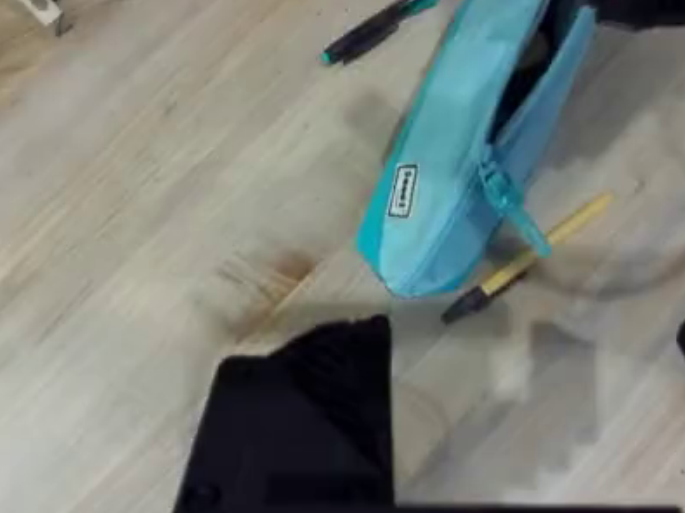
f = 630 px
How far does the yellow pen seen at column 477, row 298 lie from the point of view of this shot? 41.4 centimeters
